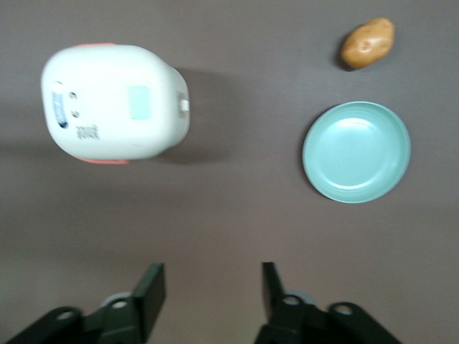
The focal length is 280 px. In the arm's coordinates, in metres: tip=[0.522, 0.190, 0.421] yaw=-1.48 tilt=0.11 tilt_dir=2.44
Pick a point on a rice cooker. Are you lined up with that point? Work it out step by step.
Rice cooker: pixel (115, 103)
Going straight down, the gripper lands at: (244, 156)
Offset right in the image ≈ -0.170 m
Offset up in the image ≈ 0.104 m
Image right, in the arm's axes = (cos(yaw), sin(yaw)) = (cos(-1.48), sin(-1.48)) = (0.091, -0.996)
Image up, in the arm's axes = (-sin(yaw), cos(yaw)) = (0.996, 0.091)
Move = offset right * image right + offset up * image up = -0.170 * (0.091, -0.996) + 0.104 * (0.996, 0.091) = (0.088, 0.179) m
New position = tip + move = (0.522, 0.190) + (0.088, 0.179) = (0.610, 0.369) m
Distance to move = sqrt(0.088^2 + 0.179^2) = 0.199 m
Lined up (within 0.02 m)? 0.199 >= 0.02, so no
